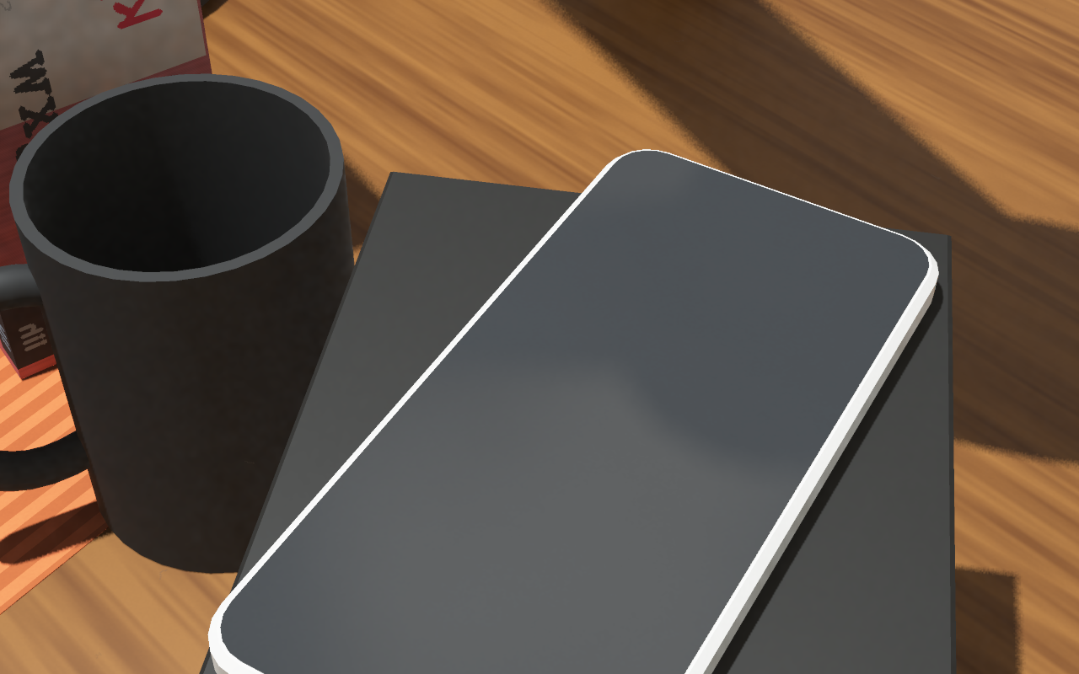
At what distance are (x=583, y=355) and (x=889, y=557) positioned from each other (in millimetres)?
63

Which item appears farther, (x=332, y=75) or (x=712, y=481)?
(x=332, y=75)

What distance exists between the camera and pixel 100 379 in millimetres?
365

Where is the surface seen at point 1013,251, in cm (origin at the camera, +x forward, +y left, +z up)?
(49.8, -14.6, 2.6)

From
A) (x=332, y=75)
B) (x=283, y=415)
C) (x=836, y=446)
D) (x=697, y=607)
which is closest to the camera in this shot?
(x=697, y=607)

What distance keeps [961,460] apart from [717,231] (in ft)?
0.523

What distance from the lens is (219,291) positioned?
344mm

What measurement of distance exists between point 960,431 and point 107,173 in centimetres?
23.6

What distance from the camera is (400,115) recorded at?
0.545 metres

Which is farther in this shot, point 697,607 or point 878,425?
point 878,425

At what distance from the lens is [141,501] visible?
39.4 cm

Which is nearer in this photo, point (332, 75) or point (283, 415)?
point (283, 415)

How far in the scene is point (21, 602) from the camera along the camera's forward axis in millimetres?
402

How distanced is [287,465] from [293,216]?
145 millimetres

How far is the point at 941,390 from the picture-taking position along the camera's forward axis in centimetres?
29.1

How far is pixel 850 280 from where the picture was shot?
11.81 inches

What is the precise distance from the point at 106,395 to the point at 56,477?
0.142ft

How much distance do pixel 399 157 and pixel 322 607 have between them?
299 millimetres

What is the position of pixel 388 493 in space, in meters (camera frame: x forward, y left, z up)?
(0.263, 0.025, -0.025)

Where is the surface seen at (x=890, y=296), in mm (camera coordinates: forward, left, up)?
(297, -64, 7)

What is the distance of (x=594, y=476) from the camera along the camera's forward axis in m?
0.266

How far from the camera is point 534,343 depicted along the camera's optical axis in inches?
11.33

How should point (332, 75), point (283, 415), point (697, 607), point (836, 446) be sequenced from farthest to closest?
point (332, 75)
point (283, 415)
point (836, 446)
point (697, 607)
